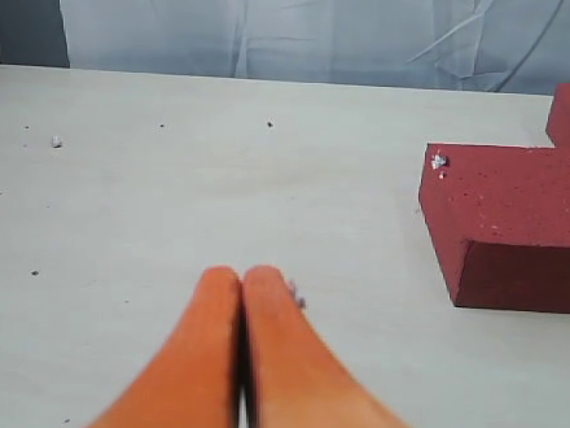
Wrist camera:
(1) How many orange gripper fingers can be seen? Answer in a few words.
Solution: Two orange fingers
(2) What's the depth to pixel x=521, y=340?
Solution: 0.392 m from the camera.
(3) Need the closer of pixel x=213, y=27 and pixel x=556, y=230 to the camera.
Solution: That would be pixel x=556, y=230.
(4) Depth estimate for the jutting brick at x=547, y=223, please.
Solution: Roughly 0.403 m from the viewpoint.
(5) Estimate how far pixel x=360, y=174 lies from the jutting brick at x=547, y=223 in the physical scene.
Solution: 0.167 m or so.
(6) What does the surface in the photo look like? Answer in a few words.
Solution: Pale, flat and speckled with dark marks
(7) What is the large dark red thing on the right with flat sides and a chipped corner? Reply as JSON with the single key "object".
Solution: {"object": "red block"}
